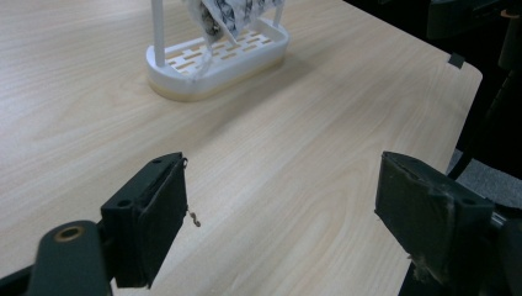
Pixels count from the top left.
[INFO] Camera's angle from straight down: 42°
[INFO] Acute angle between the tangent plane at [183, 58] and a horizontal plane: 2°
